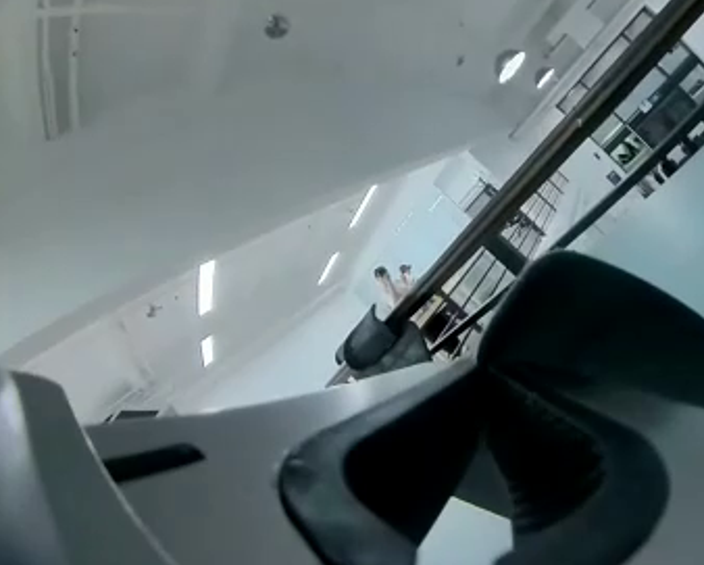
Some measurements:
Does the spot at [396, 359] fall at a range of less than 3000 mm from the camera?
yes
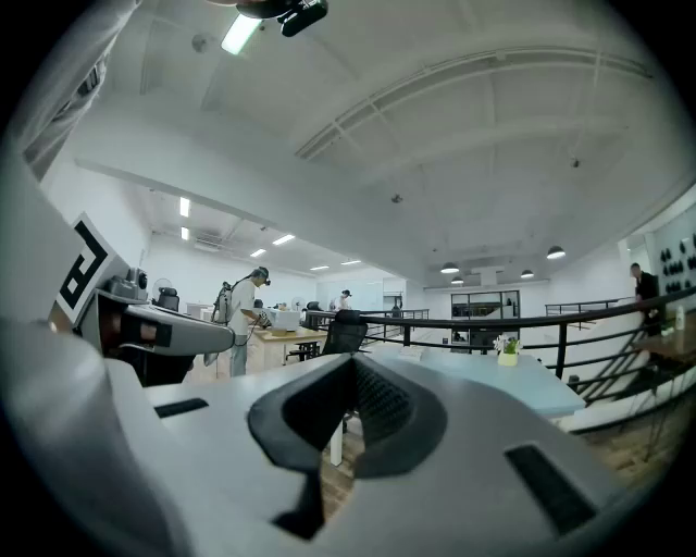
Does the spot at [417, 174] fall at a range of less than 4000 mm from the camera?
yes
